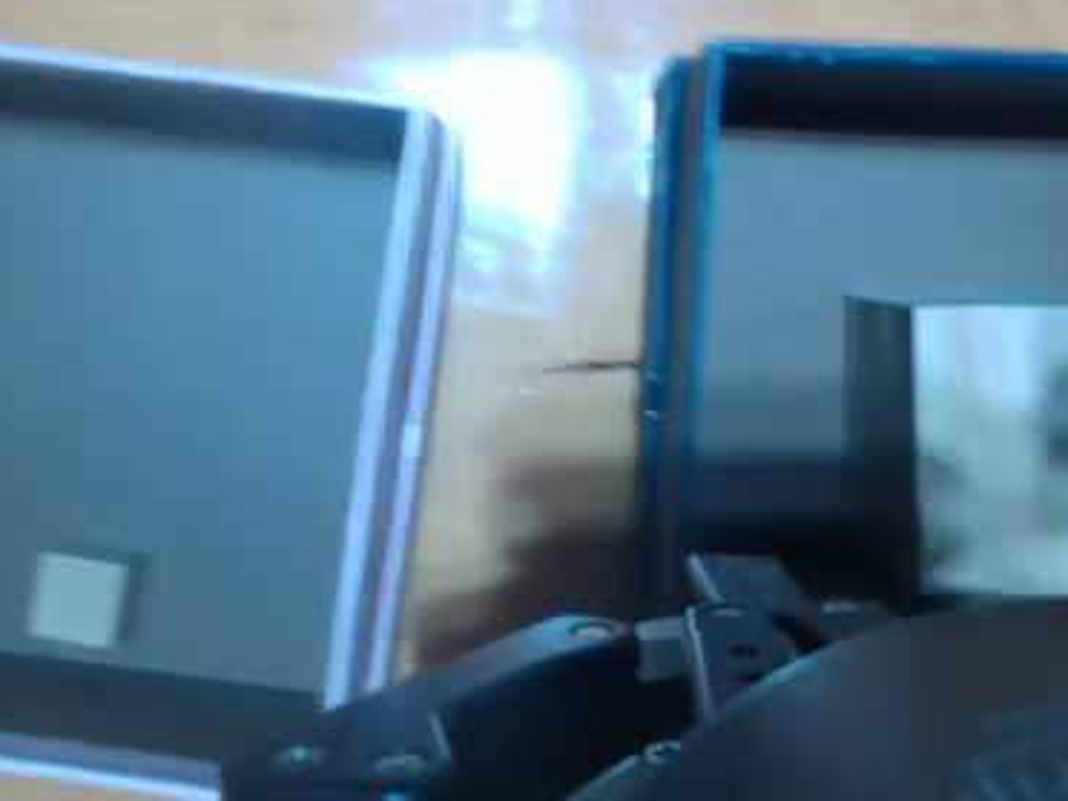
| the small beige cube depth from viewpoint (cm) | 31 |
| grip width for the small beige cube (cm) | 2 |
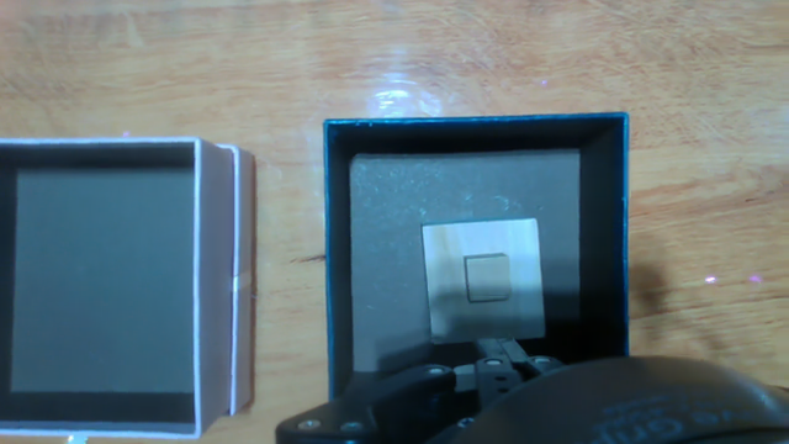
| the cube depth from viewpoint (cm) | 28 |
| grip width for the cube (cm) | 2 |
